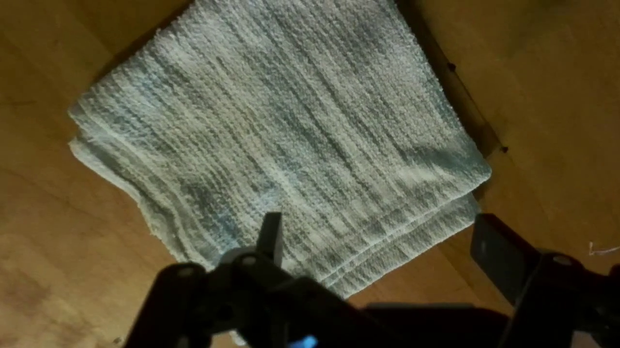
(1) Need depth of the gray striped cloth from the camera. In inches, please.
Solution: 8.6 inches.
